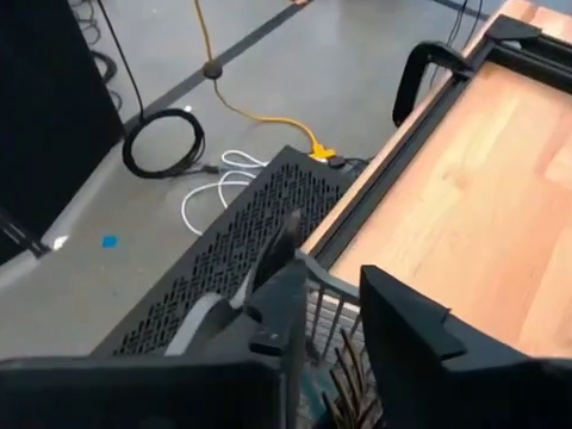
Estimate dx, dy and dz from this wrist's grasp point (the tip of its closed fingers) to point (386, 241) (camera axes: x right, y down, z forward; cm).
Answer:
(7.8, 0.5, 24.6)

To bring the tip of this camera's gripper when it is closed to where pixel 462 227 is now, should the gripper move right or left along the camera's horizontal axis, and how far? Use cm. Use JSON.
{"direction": "right", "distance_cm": 15.5}

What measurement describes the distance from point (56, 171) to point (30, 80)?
0.995ft

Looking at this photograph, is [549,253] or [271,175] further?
[271,175]

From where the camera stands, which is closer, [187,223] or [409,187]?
[409,187]

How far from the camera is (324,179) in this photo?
724mm

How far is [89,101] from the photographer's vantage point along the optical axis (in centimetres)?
132.4

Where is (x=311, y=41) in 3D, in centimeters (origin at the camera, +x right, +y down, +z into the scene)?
(12.7, -84.7, 188.5)

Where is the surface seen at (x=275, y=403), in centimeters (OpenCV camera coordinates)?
(-0.1, 2.2, 4.5)

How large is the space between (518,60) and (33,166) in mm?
1301

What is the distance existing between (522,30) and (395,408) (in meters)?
0.588

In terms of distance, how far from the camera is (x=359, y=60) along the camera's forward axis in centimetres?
180.3

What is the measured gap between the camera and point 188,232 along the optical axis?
51.96 inches

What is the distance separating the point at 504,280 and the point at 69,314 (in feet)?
3.993

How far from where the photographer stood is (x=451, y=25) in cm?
195.4

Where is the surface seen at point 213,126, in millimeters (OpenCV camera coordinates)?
(-290, -354, 1580)

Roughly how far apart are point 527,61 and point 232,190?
1065mm

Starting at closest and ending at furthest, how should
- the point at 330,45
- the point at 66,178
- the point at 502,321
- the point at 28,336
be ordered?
the point at 502,321 → the point at 28,336 → the point at 66,178 → the point at 330,45

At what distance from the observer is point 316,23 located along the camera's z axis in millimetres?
1964

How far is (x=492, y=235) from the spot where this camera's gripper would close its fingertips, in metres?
0.307

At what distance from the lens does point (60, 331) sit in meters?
1.147

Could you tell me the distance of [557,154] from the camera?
1.346 ft

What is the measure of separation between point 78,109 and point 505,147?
1299 mm

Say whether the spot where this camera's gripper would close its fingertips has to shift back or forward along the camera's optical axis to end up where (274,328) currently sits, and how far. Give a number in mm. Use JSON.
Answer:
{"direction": "back", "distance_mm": 41}

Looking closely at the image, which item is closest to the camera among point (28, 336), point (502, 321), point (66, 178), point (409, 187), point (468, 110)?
point (502, 321)

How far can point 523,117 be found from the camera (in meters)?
0.441

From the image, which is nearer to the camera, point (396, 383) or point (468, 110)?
point (396, 383)
